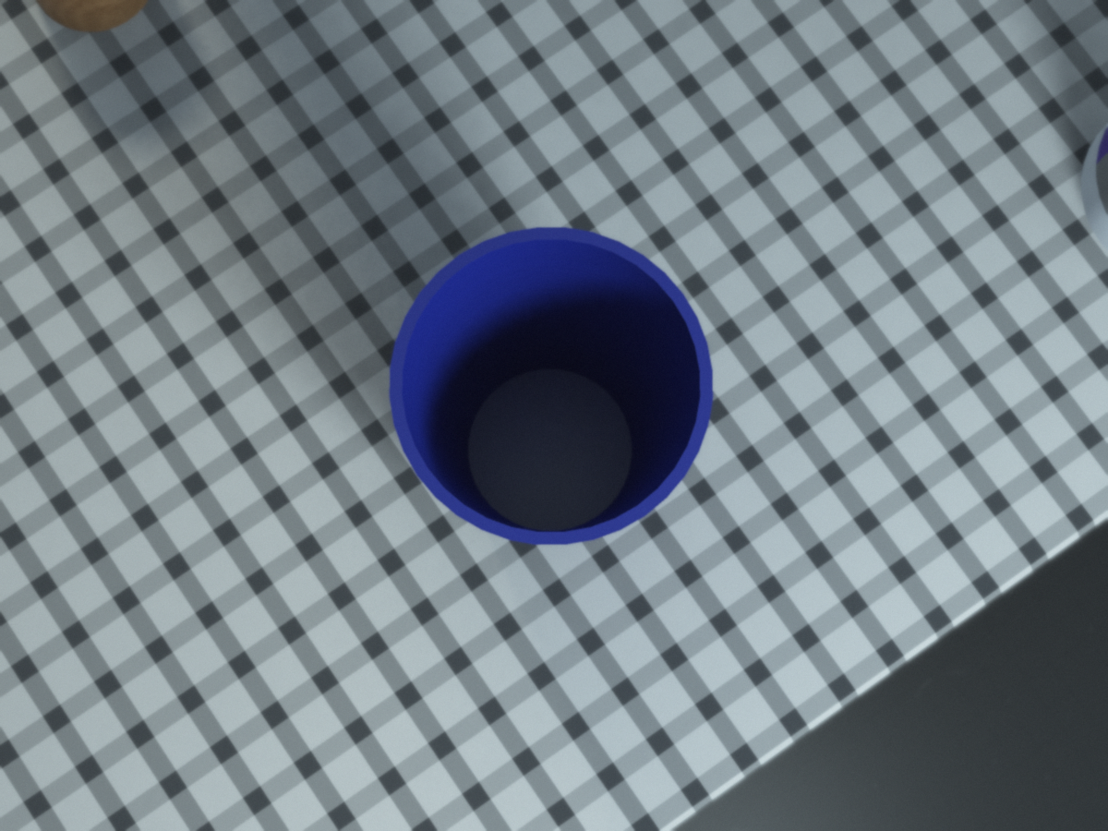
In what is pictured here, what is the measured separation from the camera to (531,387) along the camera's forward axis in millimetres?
523

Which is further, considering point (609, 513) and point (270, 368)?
point (270, 368)

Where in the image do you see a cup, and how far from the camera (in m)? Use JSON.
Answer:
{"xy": [550, 386], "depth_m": 0.523}

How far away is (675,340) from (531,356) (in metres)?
0.080

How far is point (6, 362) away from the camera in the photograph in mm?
527

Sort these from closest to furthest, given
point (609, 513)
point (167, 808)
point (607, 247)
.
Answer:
point (607, 247) < point (609, 513) < point (167, 808)

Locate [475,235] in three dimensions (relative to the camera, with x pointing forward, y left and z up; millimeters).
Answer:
(535, 23, 53)

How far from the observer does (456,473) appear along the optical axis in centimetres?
48.0

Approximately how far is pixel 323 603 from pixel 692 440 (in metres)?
0.145

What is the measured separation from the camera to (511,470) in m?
0.519

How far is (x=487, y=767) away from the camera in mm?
508

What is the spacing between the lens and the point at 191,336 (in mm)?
529

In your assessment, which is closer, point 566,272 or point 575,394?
point 566,272

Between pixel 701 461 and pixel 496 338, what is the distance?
77 millimetres

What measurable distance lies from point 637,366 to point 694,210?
2.94 inches

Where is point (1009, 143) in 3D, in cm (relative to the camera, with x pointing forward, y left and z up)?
(54.0, -13.5, 8.1)

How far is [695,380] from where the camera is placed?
42.7 centimetres

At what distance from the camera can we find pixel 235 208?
1.757ft
